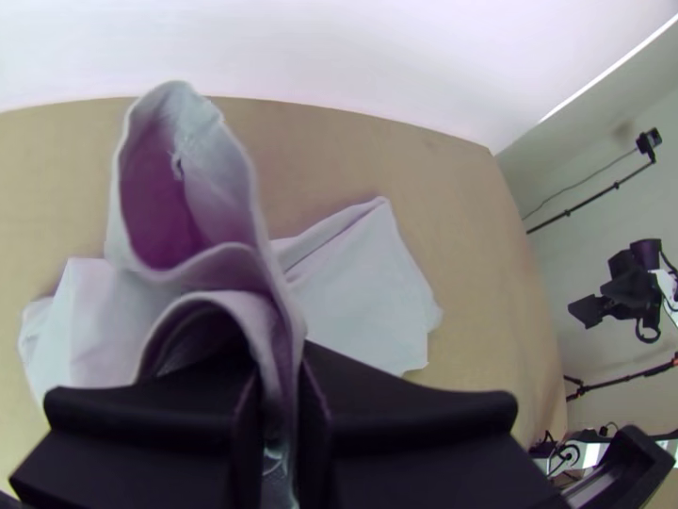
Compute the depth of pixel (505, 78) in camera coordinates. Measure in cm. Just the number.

53.6

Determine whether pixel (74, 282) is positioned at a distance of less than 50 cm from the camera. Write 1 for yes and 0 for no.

1

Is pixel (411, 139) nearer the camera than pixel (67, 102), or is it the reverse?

pixel (67, 102)

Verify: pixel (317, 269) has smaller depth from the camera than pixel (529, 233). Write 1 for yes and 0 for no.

1

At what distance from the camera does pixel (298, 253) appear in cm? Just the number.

31.3

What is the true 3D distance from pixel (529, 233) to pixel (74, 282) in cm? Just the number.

178.7

